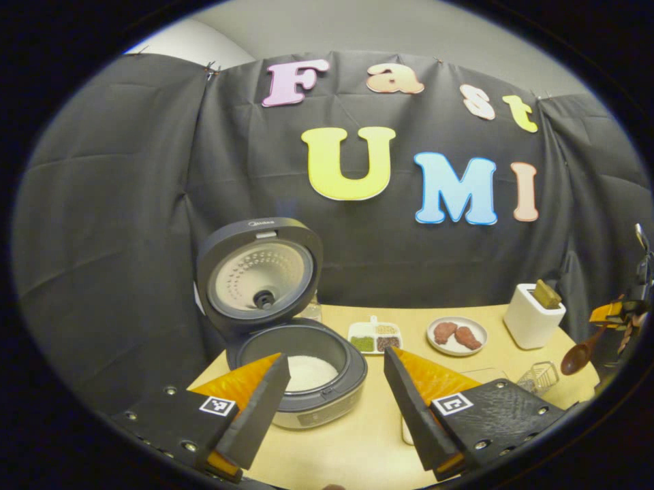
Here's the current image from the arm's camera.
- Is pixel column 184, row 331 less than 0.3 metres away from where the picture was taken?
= No.
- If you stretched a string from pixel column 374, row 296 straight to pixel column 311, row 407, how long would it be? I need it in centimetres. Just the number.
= 65.4
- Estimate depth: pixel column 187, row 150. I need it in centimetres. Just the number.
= 76.3
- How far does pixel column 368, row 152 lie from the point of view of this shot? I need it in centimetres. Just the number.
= 73.1
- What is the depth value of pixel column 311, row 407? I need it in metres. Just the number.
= 0.233
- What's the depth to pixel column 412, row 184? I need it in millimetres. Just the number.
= 740
